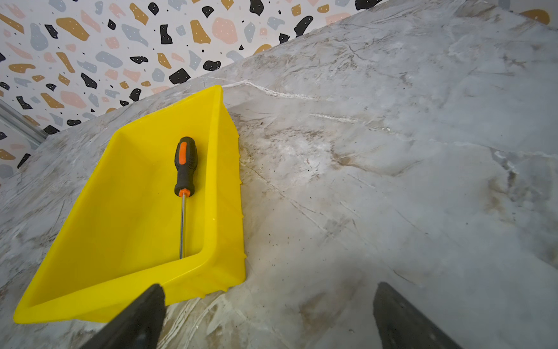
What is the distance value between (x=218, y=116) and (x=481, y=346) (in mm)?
272

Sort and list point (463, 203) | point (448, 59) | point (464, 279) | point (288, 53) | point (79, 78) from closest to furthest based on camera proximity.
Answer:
point (464, 279) → point (463, 203) → point (448, 59) → point (288, 53) → point (79, 78)

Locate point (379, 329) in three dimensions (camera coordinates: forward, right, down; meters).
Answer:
(0.094, 0.042, 0.062)

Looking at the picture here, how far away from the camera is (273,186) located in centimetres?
25.6

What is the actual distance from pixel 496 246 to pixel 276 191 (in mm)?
185

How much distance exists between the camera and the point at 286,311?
0.176 m

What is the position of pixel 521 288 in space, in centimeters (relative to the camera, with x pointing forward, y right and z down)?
(14.6, 15.5, 6.8)

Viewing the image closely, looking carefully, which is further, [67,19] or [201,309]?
[67,19]

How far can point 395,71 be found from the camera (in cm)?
31.1

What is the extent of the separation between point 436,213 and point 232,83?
41.1 cm

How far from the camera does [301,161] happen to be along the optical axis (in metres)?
0.265

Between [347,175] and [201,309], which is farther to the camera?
[347,175]

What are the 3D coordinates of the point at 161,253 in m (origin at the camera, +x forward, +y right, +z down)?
(0.243, -0.136, 0.085)

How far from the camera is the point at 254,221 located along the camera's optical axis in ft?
0.770

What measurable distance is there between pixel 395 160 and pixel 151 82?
63.7cm

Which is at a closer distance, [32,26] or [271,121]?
[271,121]

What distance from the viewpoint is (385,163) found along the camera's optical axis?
22.9cm

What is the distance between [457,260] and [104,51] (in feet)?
2.491

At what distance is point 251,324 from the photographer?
17.8 cm

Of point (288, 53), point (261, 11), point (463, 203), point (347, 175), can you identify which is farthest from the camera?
point (261, 11)

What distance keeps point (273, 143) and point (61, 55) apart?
2.078 feet

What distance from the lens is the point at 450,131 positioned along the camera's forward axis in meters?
0.228

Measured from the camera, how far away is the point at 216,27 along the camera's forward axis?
19.82 inches
